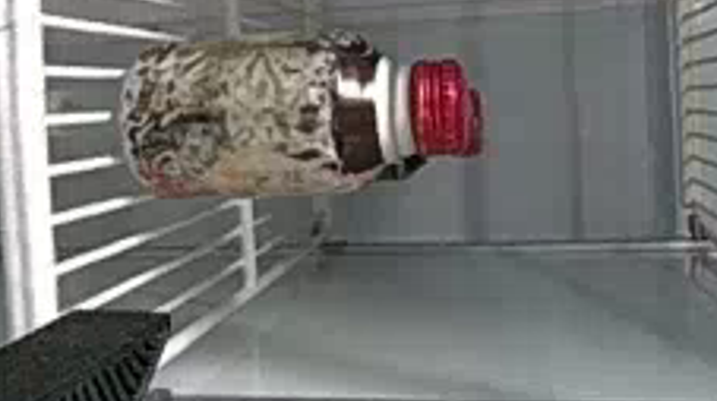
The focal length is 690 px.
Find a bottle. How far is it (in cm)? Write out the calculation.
Position in the image: (279, 115)
Edges: (121, 123), (474, 106)
Span in pixels = √((474 - 121)² + (123 - 106)²) = 353 px
Real span ≈ 13.4 cm
Depth = focal length × real span / span in pixels = 690 × 13.4 / 353 = 26.2 cm
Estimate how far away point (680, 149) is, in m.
0.516
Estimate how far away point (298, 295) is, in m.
0.411
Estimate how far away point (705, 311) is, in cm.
34.8
